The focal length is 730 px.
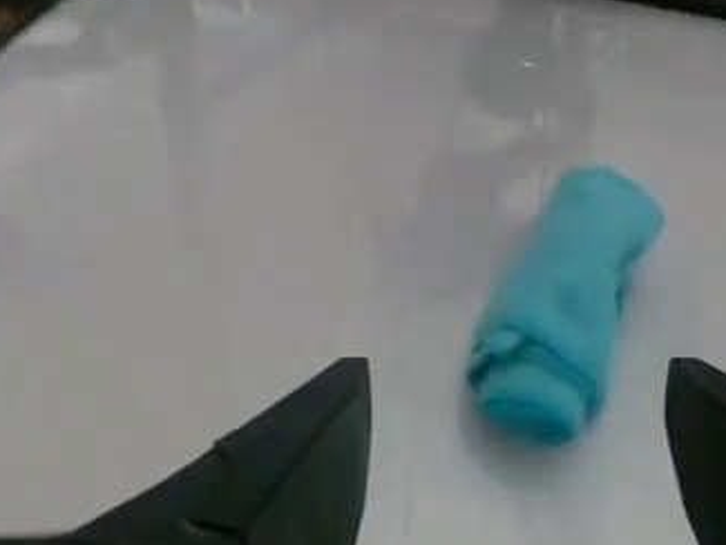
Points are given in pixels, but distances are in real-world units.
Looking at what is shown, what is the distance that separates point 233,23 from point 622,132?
315 millimetres

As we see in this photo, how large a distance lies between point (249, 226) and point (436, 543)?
0.210 metres

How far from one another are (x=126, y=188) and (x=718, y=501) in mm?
409

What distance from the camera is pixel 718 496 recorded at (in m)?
0.084

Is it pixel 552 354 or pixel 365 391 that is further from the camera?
pixel 552 354

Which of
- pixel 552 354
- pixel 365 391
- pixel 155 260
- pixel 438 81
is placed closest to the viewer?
pixel 365 391

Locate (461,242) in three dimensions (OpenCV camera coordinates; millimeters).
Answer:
(60, -18, 428)

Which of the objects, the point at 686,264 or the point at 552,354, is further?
the point at 686,264

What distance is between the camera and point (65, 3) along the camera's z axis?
0.585 metres

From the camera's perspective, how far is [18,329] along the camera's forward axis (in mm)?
371

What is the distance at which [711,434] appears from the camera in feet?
0.280

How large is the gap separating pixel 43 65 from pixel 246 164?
0.172 m

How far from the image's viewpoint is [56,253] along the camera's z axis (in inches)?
15.98

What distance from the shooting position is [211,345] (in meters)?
0.370

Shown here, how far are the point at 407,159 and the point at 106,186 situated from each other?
0.603 ft

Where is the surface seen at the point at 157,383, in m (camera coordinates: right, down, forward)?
(-0.095, 0.052, 0.354)

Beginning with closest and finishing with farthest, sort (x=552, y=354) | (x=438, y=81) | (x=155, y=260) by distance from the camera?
(x=552, y=354)
(x=155, y=260)
(x=438, y=81)

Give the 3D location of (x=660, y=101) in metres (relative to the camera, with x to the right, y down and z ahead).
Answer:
(0.237, -0.137, 0.549)

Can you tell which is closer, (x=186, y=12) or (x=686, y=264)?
(x=686, y=264)

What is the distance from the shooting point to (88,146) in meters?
0.468

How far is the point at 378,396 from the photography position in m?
0.353

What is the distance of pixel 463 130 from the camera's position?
0.507m

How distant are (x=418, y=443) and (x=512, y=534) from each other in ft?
0.194
